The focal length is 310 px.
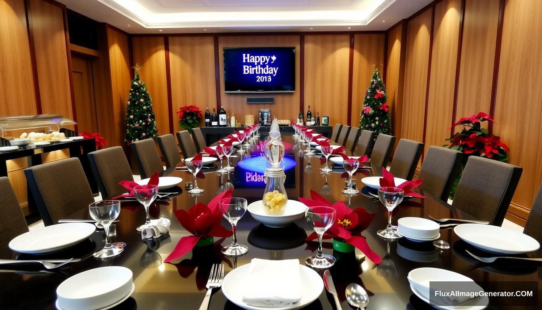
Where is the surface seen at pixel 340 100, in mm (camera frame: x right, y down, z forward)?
(1450, -1133, 6461)

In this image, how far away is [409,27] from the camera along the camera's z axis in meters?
5.40

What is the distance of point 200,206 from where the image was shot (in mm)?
1012

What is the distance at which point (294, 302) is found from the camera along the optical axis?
60 centimetres

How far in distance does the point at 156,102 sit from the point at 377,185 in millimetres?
5877

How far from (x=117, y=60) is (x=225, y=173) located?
4.99 metres

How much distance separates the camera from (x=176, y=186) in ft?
5.38

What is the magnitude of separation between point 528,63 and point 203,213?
3.50 metres

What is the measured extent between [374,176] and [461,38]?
3379 millimetres

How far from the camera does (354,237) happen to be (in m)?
0.86

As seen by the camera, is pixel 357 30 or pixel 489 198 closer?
pixel 489 198

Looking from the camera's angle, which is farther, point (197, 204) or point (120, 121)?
point (120, 121)

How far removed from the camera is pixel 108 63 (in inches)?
215

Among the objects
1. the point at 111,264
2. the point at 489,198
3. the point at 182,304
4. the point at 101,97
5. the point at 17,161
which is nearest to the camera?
the point at 182,304

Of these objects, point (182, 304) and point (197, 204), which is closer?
point (182, 304)

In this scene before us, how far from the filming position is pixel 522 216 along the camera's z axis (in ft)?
10.2

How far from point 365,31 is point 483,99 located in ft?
10.5

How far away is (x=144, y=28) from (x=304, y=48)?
121 inches

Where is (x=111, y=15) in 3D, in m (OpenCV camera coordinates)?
(-2.54, -2.22, 4.97)

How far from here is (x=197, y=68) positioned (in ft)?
20.9

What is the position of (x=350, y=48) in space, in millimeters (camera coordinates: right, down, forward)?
(1602, -2146, 6270)

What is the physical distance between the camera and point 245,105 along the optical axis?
6562 millimetres

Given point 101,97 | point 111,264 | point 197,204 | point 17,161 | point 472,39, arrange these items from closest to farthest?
point 111,264 → point 197,204 → point 17,161 → point 472,39 → point 101,97
